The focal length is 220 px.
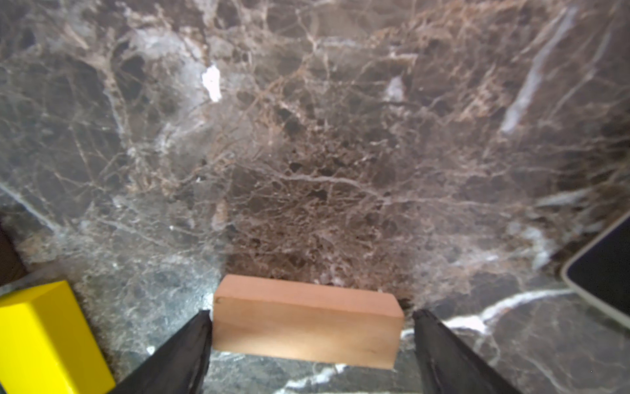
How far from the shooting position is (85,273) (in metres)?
0.099

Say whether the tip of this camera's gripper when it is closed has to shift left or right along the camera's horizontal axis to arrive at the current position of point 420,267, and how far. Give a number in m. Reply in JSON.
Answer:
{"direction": "right", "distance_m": 0.047}

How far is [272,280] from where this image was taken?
0.310 ft

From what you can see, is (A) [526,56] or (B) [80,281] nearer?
(A) [526,56]

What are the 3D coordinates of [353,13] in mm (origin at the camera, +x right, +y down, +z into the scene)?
(14, -60, 77)

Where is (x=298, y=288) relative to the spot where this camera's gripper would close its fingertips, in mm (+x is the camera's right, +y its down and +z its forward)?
(-6, -15, -3)

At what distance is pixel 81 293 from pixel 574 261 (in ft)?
0.714

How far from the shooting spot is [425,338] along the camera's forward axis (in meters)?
0.085

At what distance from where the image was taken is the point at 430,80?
0.081m

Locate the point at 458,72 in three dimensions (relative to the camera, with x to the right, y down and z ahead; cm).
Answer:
(5.3, -4.3, 8.1)

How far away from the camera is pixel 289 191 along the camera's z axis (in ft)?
0.296

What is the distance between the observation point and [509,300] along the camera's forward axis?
10.0 cm

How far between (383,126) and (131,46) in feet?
0.317

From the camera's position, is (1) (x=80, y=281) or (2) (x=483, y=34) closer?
(2) (x=483, y=34)

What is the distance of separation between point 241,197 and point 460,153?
0.089 metres

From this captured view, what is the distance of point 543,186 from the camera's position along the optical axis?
0.089m

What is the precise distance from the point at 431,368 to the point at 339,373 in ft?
0.151

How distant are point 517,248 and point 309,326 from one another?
0.306ft

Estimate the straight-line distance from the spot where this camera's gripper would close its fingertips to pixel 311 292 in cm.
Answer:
1.5

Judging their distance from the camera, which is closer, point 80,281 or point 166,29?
point 166,29

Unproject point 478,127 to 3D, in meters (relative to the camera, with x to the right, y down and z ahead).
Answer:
(0.064, -0.025, 0.085)

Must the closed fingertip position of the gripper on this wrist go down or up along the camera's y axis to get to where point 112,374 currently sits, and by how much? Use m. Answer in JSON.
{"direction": "down", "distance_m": 0.031}

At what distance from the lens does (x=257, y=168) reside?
3.49 inches

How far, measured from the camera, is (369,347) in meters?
0.086

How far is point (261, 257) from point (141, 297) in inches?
2.33
